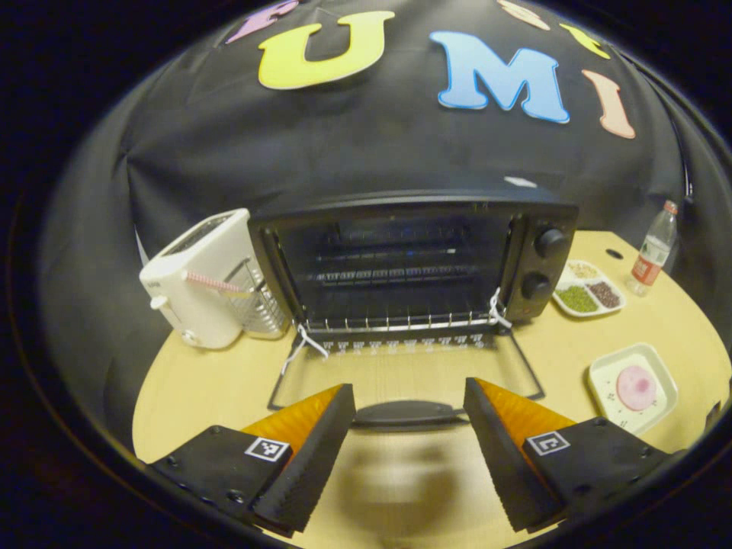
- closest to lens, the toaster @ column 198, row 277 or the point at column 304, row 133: The toaster @ column 198, row 277
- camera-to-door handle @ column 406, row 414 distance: 8.2in
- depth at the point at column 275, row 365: 11.6in
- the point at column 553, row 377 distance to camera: 7.8in
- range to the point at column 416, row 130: 17.0in
